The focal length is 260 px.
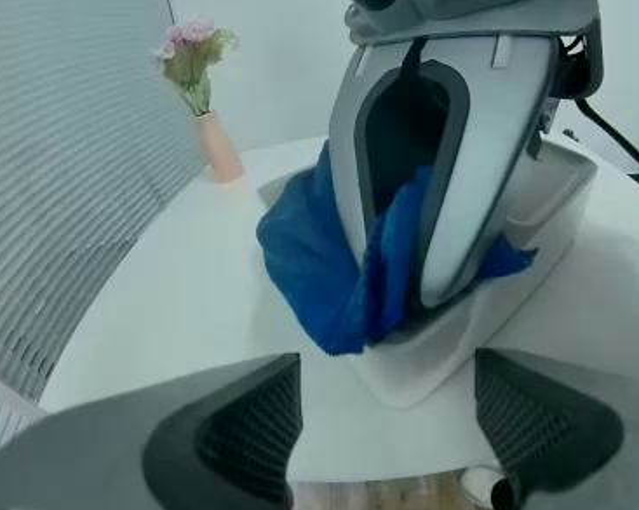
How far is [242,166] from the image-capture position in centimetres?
50.4

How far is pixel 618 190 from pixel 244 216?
1.760ft

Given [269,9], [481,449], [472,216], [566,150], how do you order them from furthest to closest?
[269,9], [566,150], [481,449], [472,216]

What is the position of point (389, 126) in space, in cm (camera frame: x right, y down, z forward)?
(3.2, -6.4, 11.6)

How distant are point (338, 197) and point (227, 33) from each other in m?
0.469

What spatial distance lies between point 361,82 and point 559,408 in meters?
0.146

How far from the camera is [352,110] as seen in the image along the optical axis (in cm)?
12.0

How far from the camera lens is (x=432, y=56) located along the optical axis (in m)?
0.086

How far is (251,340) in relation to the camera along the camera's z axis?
0.223 meters

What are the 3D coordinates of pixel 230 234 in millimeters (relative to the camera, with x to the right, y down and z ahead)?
(-118, -26, 354)

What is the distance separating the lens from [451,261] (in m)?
0.091

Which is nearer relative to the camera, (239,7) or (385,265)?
(385,265)

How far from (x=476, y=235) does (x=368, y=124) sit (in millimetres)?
73

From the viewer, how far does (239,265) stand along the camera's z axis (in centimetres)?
29.9

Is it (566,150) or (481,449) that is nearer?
(481,449)

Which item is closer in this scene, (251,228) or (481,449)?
(481,449)

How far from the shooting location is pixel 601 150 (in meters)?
0.963

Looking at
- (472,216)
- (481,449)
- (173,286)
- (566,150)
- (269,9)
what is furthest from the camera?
(269,9)

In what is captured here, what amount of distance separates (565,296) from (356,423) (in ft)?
0.611

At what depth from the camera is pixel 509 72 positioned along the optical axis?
0.065 metres

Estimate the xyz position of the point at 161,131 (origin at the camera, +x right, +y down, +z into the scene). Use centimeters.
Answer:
(-54.5, -38.9, 79.2)

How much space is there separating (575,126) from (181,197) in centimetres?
180.8

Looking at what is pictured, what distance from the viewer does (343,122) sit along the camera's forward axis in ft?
0.408
